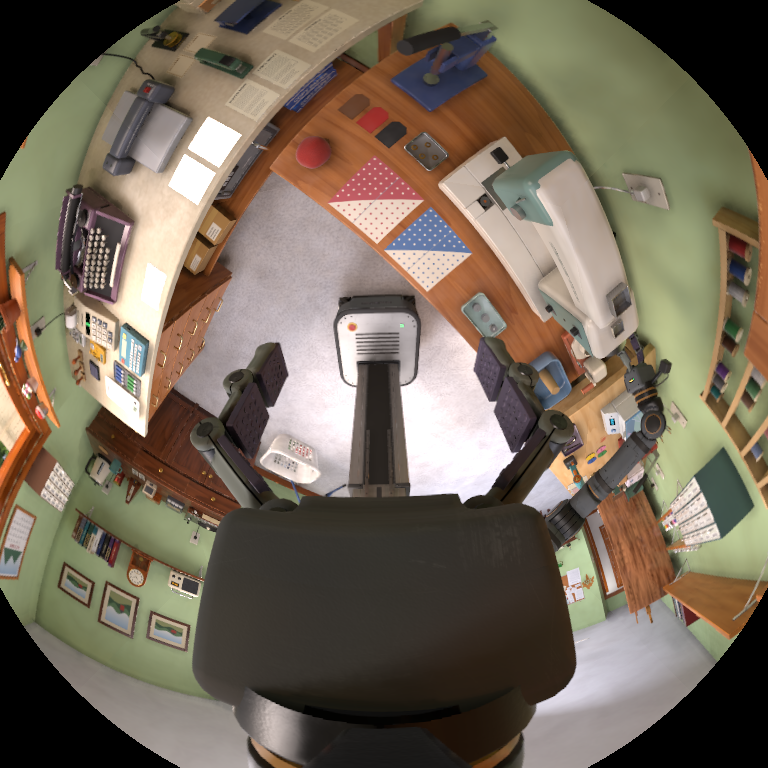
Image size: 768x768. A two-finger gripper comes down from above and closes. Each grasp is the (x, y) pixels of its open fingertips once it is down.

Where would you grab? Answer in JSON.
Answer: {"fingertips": [[301, 169], [329, 137]]}

